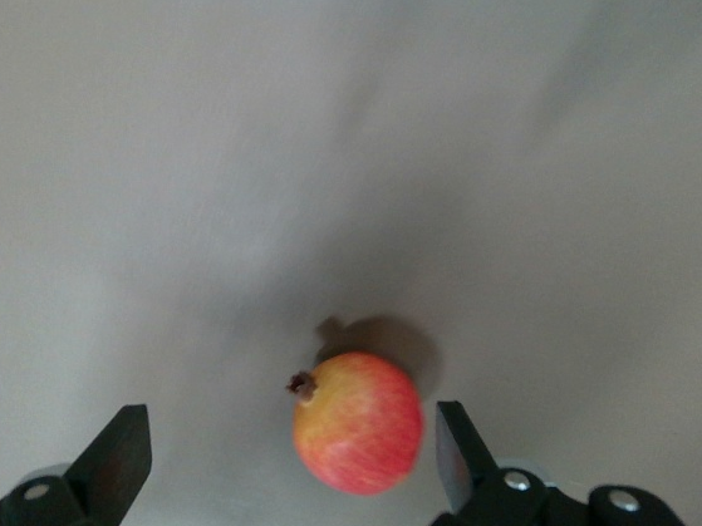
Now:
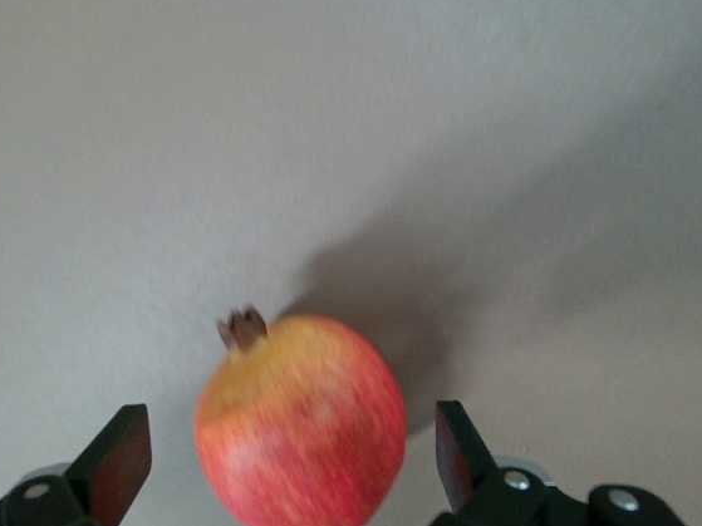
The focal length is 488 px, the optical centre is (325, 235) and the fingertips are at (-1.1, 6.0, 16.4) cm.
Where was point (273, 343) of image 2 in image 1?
[323, 393]
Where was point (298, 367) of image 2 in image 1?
[342, 406]
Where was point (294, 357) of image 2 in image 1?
[339, 400]
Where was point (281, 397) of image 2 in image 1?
[339, 426]
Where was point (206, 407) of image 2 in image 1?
[298, 440]
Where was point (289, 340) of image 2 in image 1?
[332, 389]
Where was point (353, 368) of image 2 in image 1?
[376, 393]
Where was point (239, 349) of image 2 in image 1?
[304, 401]
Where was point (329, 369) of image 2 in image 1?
[362, 400]
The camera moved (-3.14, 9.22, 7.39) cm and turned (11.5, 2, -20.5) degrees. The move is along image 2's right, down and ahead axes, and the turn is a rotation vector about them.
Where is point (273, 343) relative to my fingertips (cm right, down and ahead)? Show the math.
In image 1: (323, 393)
Lens distortion: small
With the camera's turn undone = (323, 393) rotated by (-11.5, -2, 20.5) degrees = (226, 494)
Parallax in y = 494 - 343 = 151 px
Pixels from centre = 494 - 235 = 259 px
Depth = (focal length · move down - pixels from centre · move ahead) / parallax = (488 · 9.22 - 259 · 7.39) / 151 = (4499.36 - 1914.01) / 151 = 2585.35 / 151 = 17.1 cm
Right of the camera = (x - centre x) · depth / focal length = (273 - 325) · 17.1 / 488 = -1.8 cm
Down from the camera = (y - centre y) · depth / focal length = (343 - 235) · 17.1 / 488 = 3.8 cm
Offset = (right, down, depth) - fingertips = (-1.8, 3.8, 17.1) - (-1.1, 6.0, 16.4) = (-0.7, -2.2, 0.7) cm
If I closed now, would that point be between the fingertips? no
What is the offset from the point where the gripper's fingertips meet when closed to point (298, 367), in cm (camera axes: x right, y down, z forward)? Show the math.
In image 1: (342, 406)
Lens distortion: small
With the camera's turn undone = (342, 406) rotated by (-11.5, -2, 20.5) degrees = (241, 516)
Parallax in y = 516 - 367 = 149 px
Pixels from centre = 516 - 235 = 281 px
Depth = (focal length · move down - pixels from centre · move ahead) / parallax = (488 · 9.22 - 281 · 7.39) / 149 = (4499.36 - 2076.59) / 149 = 2422.77 / 149 = 16.3 cm
Right of the camera = (x - centre x) · depth / focal length = (298 - 325) · 16.3 / 488 = -0.9 cm
Down from the camera = (y - centre y) · depth / focal length = (367 - 235) · 16.3 / 488 = 4.4 cm
Offset = (right, down, depth) - fingertips = (-0.9, 4.4, 16.3) - (-1.1, 6.0, 16.4) = (0.2, -1.6, -0.1) cm
If I closed now, would that point be between the fingertips? maybe
